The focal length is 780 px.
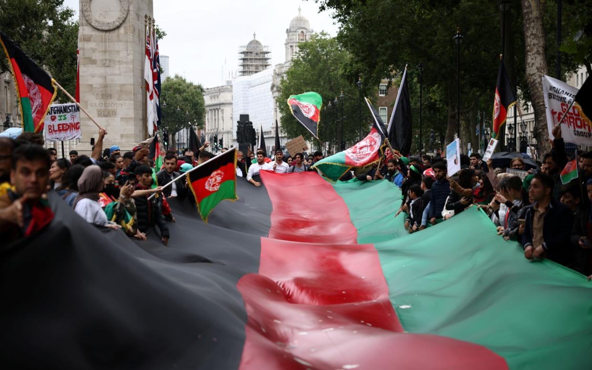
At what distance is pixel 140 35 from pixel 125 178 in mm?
17396

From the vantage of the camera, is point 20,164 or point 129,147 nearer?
point 20,164

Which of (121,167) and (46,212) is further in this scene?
(121,167)

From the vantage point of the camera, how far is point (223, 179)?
10250 millimetres

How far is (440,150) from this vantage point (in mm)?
65000

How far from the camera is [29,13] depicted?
144 ft

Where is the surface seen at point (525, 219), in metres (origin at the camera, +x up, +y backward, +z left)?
(-0.32, -7.32, -2.17)

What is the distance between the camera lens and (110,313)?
5.04 metres

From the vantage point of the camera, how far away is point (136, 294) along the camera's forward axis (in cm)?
543

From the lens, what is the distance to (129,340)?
5.07 metres

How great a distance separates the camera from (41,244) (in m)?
4.56

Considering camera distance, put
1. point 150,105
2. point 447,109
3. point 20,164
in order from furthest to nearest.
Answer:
point 447,109 → point 150,105 → point 20,164

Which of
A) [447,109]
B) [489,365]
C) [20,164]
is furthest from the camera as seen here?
[447,109]

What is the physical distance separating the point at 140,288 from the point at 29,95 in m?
7.64

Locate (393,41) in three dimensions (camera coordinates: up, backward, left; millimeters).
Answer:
(7068, -38250, -4798)

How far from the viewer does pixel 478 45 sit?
3866 centimetres

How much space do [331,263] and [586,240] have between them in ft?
14.6

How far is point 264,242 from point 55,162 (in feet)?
13.6

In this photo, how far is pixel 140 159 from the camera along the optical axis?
11.5m

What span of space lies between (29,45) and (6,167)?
1637 inches

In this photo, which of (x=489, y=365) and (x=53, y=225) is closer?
(x=53, y=225)

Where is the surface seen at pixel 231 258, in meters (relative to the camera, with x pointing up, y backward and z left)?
(-0.99, -10.38, 0.86)

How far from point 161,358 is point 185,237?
18.0ft
